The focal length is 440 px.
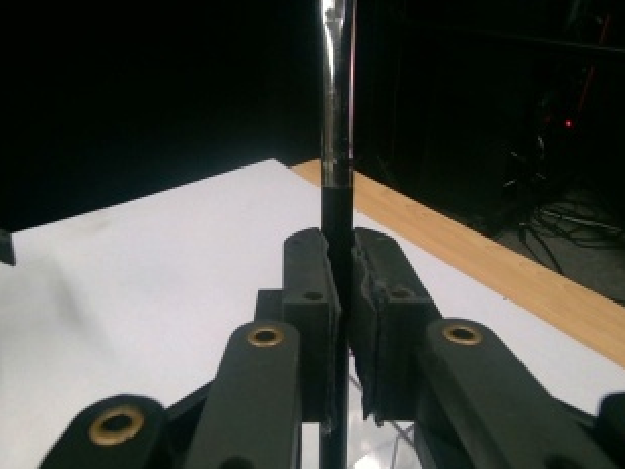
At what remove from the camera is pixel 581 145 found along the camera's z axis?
5.823 feet

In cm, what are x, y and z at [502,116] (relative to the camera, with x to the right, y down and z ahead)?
(61.7, -38.4, 145.7)

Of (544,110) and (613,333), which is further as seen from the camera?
(544,110)

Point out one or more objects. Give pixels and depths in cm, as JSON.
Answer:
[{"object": "stick", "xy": [335, 94], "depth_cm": 8.4}]

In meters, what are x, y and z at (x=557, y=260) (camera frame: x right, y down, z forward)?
(0.835, 0.091, 1.530)

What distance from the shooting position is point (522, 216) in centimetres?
170.2

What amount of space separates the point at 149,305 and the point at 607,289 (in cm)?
147.7

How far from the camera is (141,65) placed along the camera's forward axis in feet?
2.668

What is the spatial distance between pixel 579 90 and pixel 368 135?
878 mm

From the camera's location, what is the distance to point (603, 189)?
1694 millimetres

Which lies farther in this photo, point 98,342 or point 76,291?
point 76,291

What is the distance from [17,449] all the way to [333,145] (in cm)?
31.7

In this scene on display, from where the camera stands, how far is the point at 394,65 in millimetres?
1393

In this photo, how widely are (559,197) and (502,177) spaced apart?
18.69 inches

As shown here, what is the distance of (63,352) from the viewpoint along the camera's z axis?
346 mm

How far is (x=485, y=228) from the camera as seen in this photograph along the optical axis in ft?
5.211

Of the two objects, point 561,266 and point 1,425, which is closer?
point 1,425

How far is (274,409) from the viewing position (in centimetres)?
5.3
